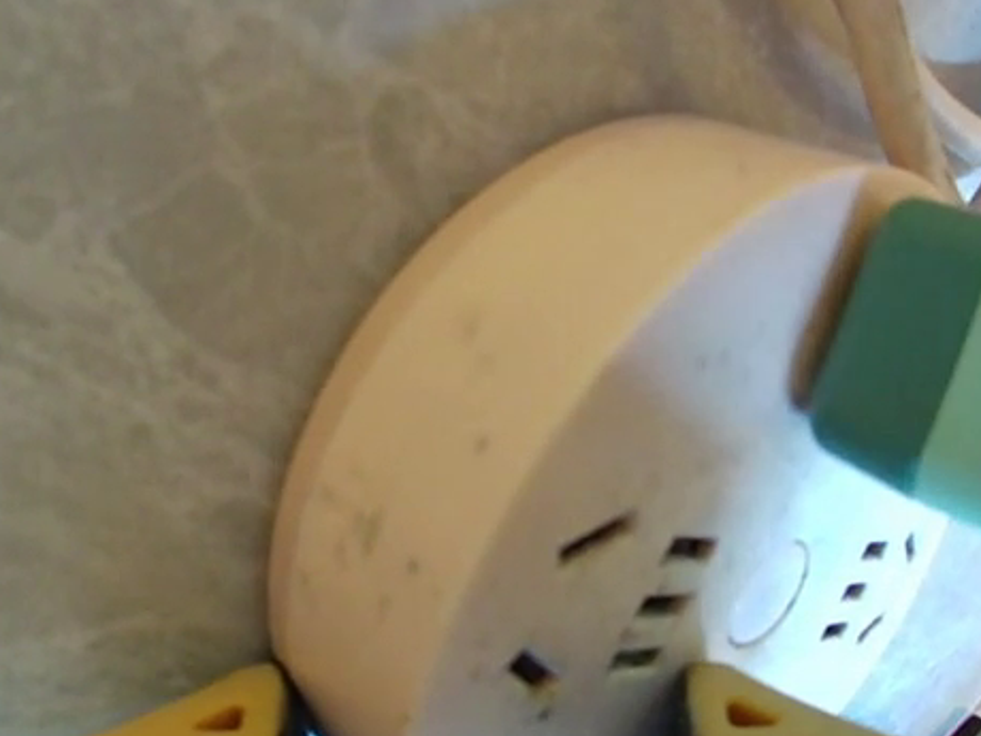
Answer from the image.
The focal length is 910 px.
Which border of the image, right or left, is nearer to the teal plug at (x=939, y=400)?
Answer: right
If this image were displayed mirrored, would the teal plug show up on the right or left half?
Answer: left
